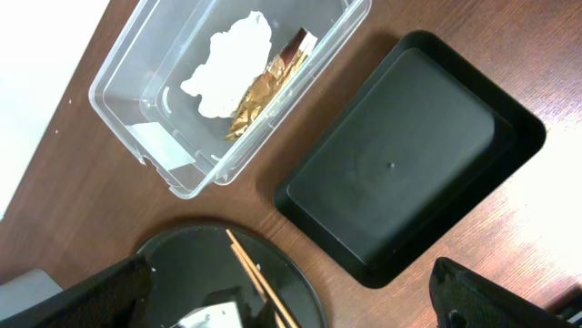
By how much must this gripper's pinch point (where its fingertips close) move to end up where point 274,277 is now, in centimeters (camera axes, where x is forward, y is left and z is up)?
(35.2, 2.1, -13.9)

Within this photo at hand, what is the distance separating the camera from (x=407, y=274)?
0.403m

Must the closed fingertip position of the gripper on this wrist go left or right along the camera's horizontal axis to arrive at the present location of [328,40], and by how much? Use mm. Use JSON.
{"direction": "right", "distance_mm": 44}

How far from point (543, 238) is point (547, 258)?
2.6cm

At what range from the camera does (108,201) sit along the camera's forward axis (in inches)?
19.95

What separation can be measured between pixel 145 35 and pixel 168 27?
0.128ft

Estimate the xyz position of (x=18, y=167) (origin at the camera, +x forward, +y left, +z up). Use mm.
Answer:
(528, 487, -8)

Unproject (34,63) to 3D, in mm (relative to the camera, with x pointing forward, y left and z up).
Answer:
(426, 371, 145)

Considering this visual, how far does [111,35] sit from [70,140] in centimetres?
19.7

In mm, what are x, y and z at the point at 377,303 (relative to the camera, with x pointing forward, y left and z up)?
(419, -128, -201)

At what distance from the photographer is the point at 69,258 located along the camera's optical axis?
1.803 ft

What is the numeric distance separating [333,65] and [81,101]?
1.372 feet

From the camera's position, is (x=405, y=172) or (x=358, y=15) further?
(x=405, y=172)

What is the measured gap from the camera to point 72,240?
540 mm

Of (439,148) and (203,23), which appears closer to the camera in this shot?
(439,148)

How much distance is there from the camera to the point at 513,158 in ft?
1.118

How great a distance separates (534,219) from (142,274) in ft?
1.433

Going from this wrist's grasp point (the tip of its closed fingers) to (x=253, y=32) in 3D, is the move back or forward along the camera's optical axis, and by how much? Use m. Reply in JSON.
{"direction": "forward", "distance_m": 0.250}

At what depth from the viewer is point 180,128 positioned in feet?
1.464

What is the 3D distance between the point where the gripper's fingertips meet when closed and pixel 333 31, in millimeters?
269

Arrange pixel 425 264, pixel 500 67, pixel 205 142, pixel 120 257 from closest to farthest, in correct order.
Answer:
1. pixel 500 67
2. pixel 425 264
3. pixel 205 142
4. pixel 120 257

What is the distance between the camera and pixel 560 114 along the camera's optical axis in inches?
13.10

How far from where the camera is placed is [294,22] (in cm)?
38.3

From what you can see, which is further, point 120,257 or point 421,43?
point 120,257

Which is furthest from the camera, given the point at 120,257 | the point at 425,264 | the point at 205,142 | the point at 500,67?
the point at 120,257

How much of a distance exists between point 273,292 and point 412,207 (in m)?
0.242

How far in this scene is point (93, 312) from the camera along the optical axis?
0.226ft
